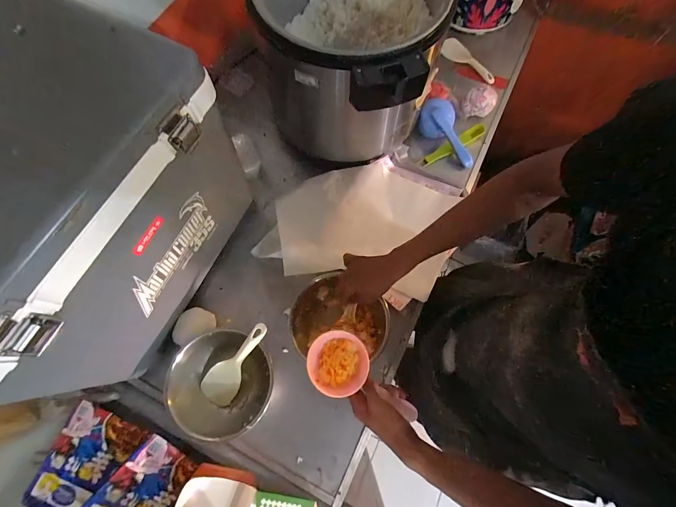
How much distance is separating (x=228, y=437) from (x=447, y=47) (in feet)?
3.859

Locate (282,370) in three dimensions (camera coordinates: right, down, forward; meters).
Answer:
(-0.114, 0.241, 0.620)

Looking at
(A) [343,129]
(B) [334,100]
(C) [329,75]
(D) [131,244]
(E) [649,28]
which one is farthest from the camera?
(E) [649,28]

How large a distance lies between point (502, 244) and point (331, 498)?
0.546 m

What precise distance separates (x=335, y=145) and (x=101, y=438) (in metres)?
0.725

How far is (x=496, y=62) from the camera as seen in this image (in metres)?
0.985

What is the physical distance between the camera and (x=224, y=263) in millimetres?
691

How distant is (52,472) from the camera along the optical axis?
52.8 centimetres

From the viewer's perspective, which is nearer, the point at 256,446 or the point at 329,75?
the point at 329,75

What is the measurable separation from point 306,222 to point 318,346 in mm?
293

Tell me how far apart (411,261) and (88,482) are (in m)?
0.675

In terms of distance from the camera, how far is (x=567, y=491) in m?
0.380

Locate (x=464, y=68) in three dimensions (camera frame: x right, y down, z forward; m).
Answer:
(0.366, -0.534, 0.869)

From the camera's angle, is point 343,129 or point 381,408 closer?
point 381,408

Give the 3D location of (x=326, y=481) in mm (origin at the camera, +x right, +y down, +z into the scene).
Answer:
(-21, 429, 568)

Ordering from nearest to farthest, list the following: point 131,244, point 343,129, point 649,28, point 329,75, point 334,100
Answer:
point 131,244 < point 329,75 < point 334,100 < point 343,129 < point 649,28

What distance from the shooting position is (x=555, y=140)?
1.065m

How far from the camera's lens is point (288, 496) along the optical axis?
0.521 metres

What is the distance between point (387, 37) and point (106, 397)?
2.989 feet

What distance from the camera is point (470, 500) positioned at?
0.389m

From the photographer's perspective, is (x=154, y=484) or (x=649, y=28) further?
(x=649, y=28)

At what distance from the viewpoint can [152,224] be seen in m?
0.444

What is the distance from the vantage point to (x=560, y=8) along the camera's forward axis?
0.856 meters
